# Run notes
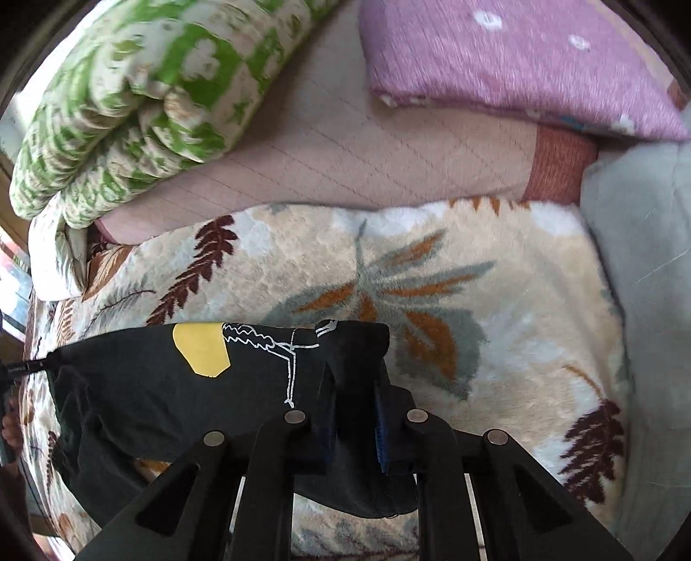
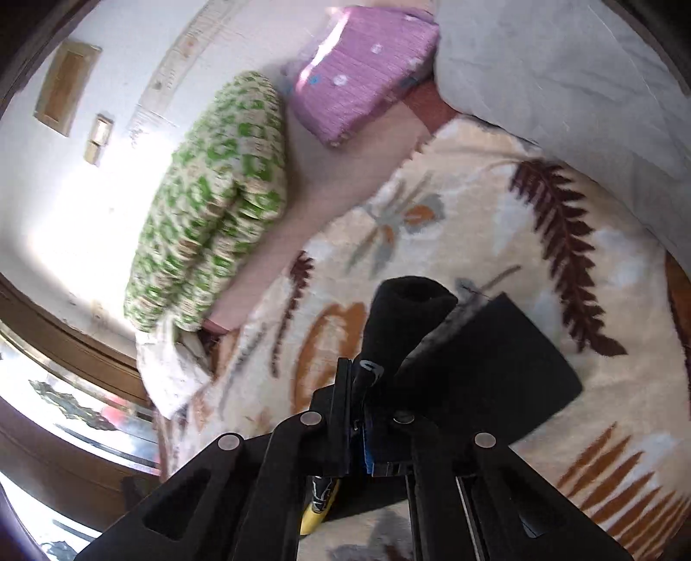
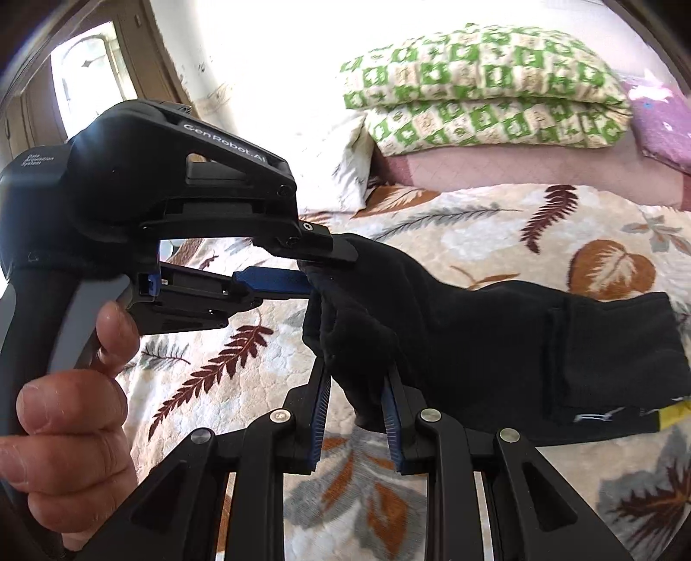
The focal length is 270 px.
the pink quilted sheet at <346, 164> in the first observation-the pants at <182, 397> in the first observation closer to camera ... the pants
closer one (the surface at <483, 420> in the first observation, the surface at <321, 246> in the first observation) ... the surface at <483, 420> in the first observation
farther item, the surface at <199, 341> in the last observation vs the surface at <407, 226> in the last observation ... the surface at <407, 226> in the last observation
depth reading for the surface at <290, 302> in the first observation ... 8.1 inches
